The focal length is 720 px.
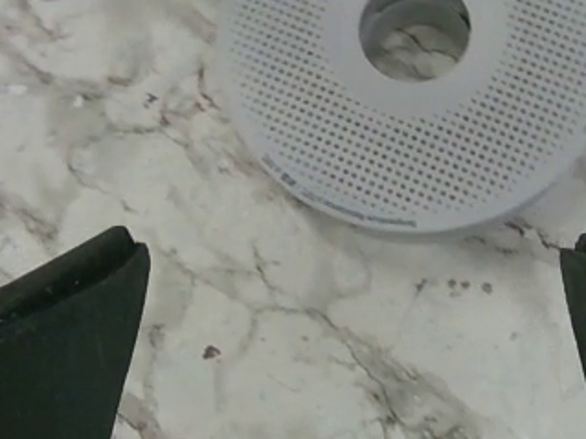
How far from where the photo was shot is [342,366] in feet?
1.30

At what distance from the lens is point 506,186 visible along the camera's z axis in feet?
1.06

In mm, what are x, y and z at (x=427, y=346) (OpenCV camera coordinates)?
(72, 68, 387)

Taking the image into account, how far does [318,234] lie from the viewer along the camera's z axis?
0.41 m

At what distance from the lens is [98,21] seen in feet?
1.50

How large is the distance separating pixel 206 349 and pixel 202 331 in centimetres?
1.0

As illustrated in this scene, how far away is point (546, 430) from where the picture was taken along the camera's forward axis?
1.210 feet

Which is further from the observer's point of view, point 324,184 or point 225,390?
point 225,390

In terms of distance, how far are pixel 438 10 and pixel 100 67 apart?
210 millimetres

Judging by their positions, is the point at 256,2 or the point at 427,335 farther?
the point at 427,335

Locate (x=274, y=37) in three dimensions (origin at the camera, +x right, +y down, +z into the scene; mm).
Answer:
(-9, -90, 355)

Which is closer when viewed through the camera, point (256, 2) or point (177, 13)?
point (256, 2)

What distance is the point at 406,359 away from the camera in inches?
15.31

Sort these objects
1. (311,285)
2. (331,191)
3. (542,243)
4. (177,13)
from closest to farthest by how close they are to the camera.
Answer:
1. (331,191)
2. (542,243)
3. (311,285)
4. (177,13)

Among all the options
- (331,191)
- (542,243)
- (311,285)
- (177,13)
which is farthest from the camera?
(177,13)

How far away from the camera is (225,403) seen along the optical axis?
1.339ft

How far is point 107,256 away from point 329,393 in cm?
27.8

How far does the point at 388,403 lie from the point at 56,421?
0.960 ft

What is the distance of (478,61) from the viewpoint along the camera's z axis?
33.3cm

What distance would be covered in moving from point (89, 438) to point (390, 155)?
0.23 metres

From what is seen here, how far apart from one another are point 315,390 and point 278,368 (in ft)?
0.08

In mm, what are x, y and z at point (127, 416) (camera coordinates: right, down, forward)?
(-90, 107, 419)

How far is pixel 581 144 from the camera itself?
0.32 m
